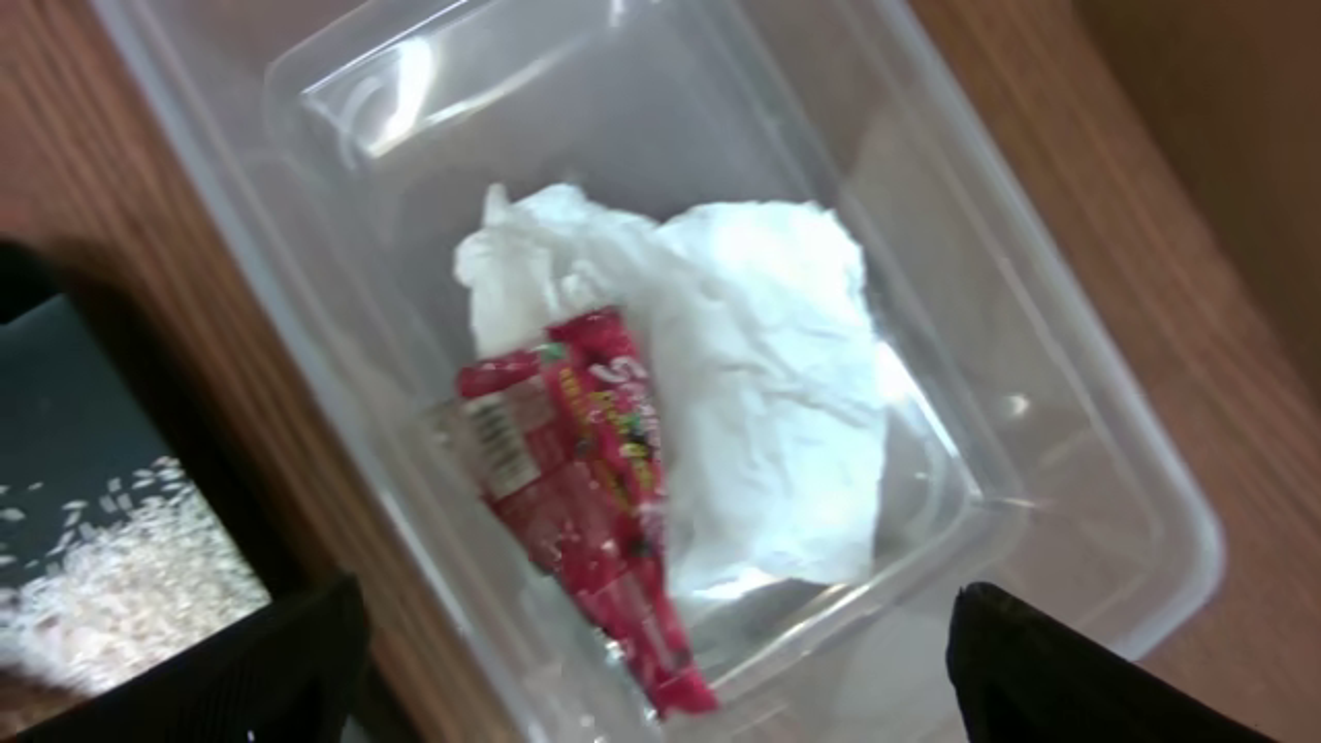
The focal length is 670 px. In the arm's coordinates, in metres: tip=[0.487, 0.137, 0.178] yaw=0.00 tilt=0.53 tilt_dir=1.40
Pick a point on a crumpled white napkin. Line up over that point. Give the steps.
Crumpled white napkin: pixel (762, 372)
Going straight down, the gripper lands at: (621, 502)
Offset right in the image: about 0.055 m
Offset up in the image: about 0.046 m
Image right, in the arm's axes = (cos(yaw), sin(yaw)) = (cos(0.00), sin(0.00)) = (1.000, 0.000)
Image up, in the arm's axes = (-sin(yaw), cos(yaw)) = (0.000, 1.000)
Move = offset right * image right + offset up * image up = 0.055 * (1.000, 0.000) + 0.046 * (0.000, 1.000) = (0.055, 0.046) m
Goal = tip + move = (0.487, 0.137) + (0.055, 0.046) = (0.542, 0.183) m
Distance to move = sqrt(0.055^2 + 0.046^2) = 0.072 m
Lined up before the move (within 0.02 m)? 0.072 >= 0.02, so no
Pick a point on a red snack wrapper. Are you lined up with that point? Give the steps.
Red snack wrapper: pixel (589, 483)
Going straight down, the gripper lands at: (621, 502)
Offset right in the image: about -0.010 m
Offset up in the image: about 0.007 m
Image right, in the arm's axes = (cos(yaw), sin(yaw)) = (cos(0.00), sin(0.00)) = (1.000, 0.000)
Image up, in the arm's axes = (-sin(yaw), cos(yaw)) = (0.000, 1.000)
Move = offset right * image right + offset up * image up = -0.010 * (1.000, 0.000) + 0.007 * (0.000, 1.000) = (-0.010, 0.007) m
Goal = tip + move = (0.487, 0.137) + (-0.010, 0.007) = (0.477, 0.144) m
Distance to move = sqrt((-0.010)^2 + 0.007^2) = 0.012 m
Lined up (within 0.02 m)? 0.012 < 0.02, so yes
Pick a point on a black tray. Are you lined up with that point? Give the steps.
Black tray: pixel (83, 475)
Going straight down, the gripper lands at: (621, 502)
Offset right in the image: about -0.207 m
Offset up in the image: about 0.003 m
Image right, in the arm's axes = (cos(yaw), sin(yaw)) = (cos(0.00), sin(0.00)) = (1.000, 0.000)
Image up, in the arm's axes = (-sin(yaw), cos(yaw)) = (0.000, 1.000)
Move = offset right * image right + offset up * image up = -0.207 * (1.000, 0.000) + 0.003 * (0.000, 1.000) = (-0.207, 0.003) m
Goal = tip + move = (0.487, 0.137) + (-0.207, 0.003) = (0.280, 0.140) m
Distance to move = sqrt((-0.207)^2 + 0.003^2) = 0.207 m
Lined up (within 0.02 m)? 0.207 >= 0.02, so no
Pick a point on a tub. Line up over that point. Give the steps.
Tub: pixel (1074, 372)
Going straight down, the gripper lands at: (621, 502)
Offset right in the image: about 0.135 m
Offset up in the image: about 0.043 m
Image right, in the arm's axes = (cos(yaw), sin(yaw)) = (cos(0.00), sin(0.00)) = (1.000, 0.000)
Image up, in the arm's axes = (-sin(yaw), cos(yaw)) = (0.000, 1.000)
Move = offset right * image right + offset up * image up = 0.135 * (1.000, 0.000) + 0.043 * (0.000, 1.000) = (0.135, 0.043) m
Goal = tip + move = (0.487, 0.137) + (0.135, 0.043) = (0.622, 0.180) m
Distance to move = sqrt(0.135^2 + 0.043^2) = 0.142 m
Lined up before the move (within 0.02 m)? 0.142 >= 0.02, so no
